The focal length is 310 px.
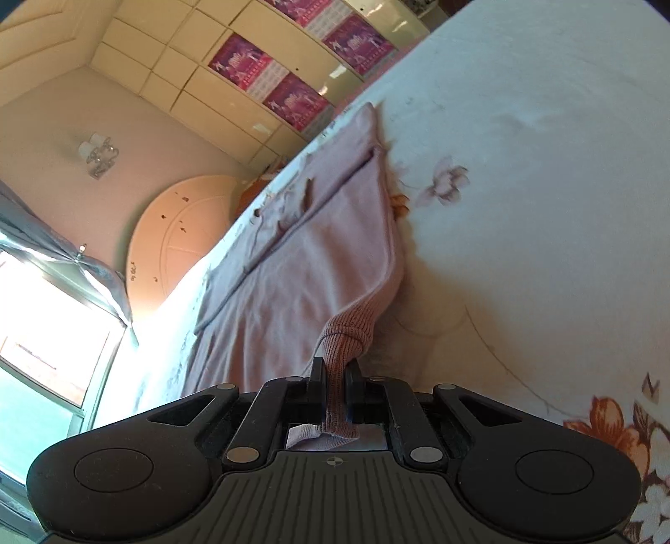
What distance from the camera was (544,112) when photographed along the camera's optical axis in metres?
0.18

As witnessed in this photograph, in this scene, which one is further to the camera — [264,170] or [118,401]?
[264,170]

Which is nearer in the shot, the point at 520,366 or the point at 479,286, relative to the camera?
the point at 520,366

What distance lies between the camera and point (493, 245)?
16.4 cm

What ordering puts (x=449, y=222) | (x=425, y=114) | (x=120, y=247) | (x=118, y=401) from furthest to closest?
(x=120, y=247)
(x=118, y=401)
(x=425, y=114)
(x=449, y=222)

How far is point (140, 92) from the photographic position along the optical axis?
2009 millimetres

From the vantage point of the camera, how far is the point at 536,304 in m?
0.13

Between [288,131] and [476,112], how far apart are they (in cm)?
263.0

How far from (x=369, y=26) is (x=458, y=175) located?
8.337 feet

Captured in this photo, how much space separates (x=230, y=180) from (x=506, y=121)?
2.55 m

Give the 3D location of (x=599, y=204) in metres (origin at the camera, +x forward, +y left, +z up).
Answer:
(0.115, -0.136, 0.044)

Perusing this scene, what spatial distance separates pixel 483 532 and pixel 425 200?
23.8cm

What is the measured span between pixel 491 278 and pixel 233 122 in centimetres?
287.4

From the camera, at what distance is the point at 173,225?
5.809 ft

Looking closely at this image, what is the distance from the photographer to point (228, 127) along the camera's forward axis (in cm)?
242.6

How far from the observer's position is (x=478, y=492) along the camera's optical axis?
1.75 inches

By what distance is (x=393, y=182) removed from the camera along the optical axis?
0.30m

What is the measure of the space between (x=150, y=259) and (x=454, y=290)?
1.78 meters

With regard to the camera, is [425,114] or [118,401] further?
[118,401]

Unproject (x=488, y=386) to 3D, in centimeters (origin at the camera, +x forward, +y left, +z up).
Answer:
(12.6, -6.8, -4.4)

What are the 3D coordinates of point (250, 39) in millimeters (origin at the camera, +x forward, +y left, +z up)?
(1844, 693, 2011)

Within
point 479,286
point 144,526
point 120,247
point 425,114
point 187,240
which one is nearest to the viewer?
point 144,526

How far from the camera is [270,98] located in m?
2.27
